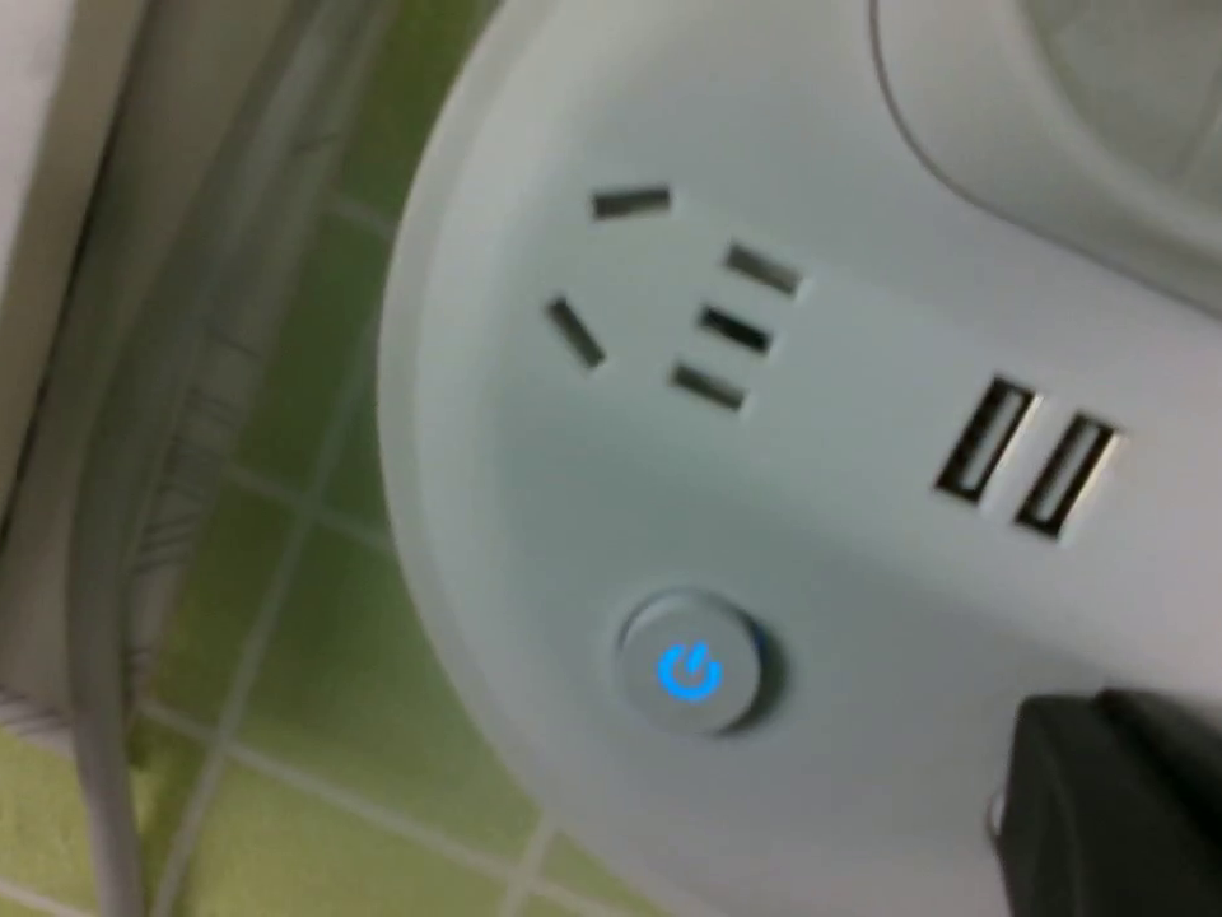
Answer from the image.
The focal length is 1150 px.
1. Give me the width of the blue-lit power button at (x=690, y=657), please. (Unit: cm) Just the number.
1.5
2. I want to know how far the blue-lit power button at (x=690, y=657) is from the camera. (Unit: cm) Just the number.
12.0
